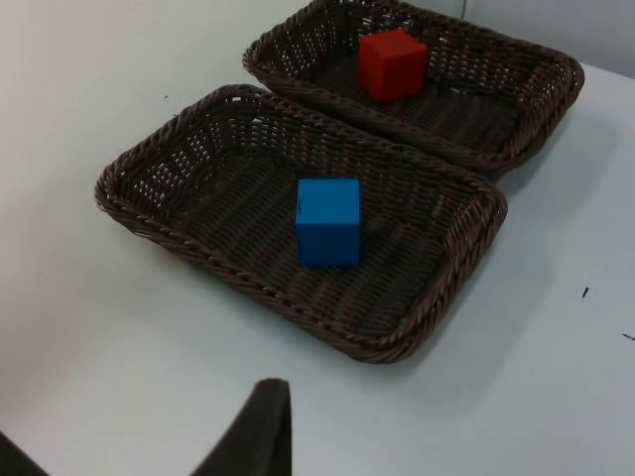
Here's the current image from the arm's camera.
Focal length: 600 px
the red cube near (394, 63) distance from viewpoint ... 23.2 inches
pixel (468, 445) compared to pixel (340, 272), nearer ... pixel (468, 445)
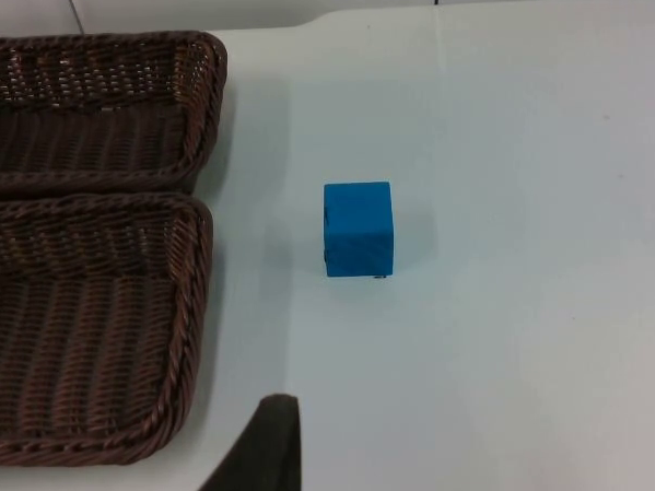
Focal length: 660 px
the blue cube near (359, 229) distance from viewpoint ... 17.8 inches
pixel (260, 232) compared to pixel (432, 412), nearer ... pixel (432, 412)
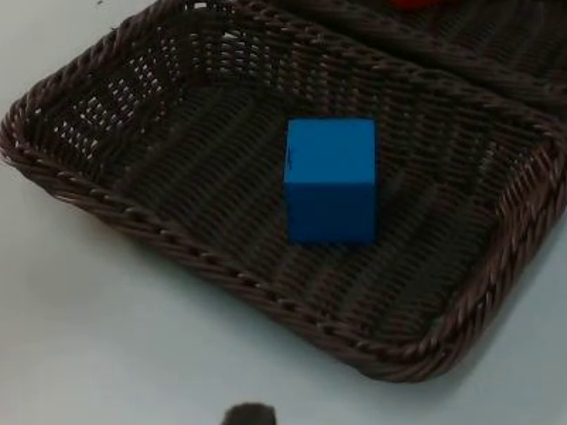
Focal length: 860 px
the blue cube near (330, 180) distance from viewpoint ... 17.8 inches
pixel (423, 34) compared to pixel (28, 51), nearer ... pixel (423, 34)
